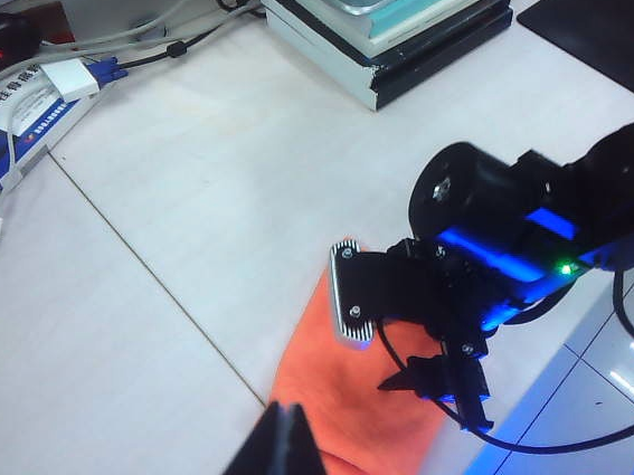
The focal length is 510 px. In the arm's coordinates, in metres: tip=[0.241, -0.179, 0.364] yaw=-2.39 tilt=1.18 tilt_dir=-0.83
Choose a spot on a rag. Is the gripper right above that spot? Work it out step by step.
Rag: at (348, 408)
Going straight down, the gripper lands: below the image
Gap right in the image ≈ 0.032 m
Gap up in the image ≈ 0.100 m
Image right, in the arm's axes = (cos(yaw), sin(yaw)) = (cos(-2.39), sin(-2.39)) = (-0.731, -0.683)
Image up, in the arm's axes = (-sin(yaw), cos(yaw)) = (0.683, -0.731)
Move = gap right × image right + gap up × image up = 0.032 × (-0.731, -0.683) + 0.100 × (0.683, -0.731) = (0.045, -0.095) m
Target = tip + move = (0.241, -0.179) + (0.045, -0.095) = (0.286, -0.274) m
Length of the move = √(0.045² + (-0.095)²) = 0.105 m
Lined up (within 0.02 m)? 0.105 ≥ 0.02, so no
